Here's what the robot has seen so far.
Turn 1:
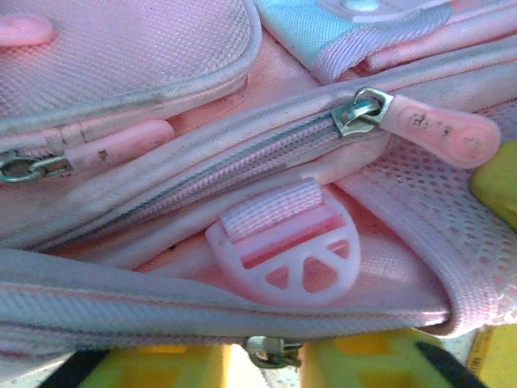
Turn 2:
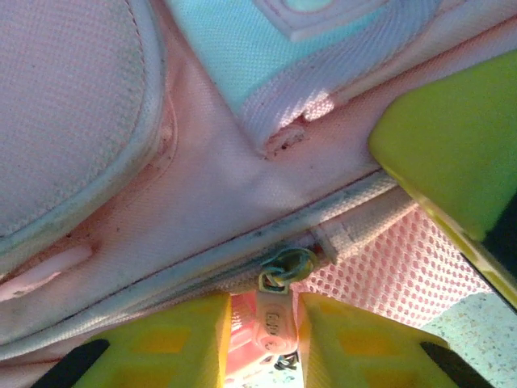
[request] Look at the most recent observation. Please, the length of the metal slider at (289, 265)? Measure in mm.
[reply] 17 millimetres
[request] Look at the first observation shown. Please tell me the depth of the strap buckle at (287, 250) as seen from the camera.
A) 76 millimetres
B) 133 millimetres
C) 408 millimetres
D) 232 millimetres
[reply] A
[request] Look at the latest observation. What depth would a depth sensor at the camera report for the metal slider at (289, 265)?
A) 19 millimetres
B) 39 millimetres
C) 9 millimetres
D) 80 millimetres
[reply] D
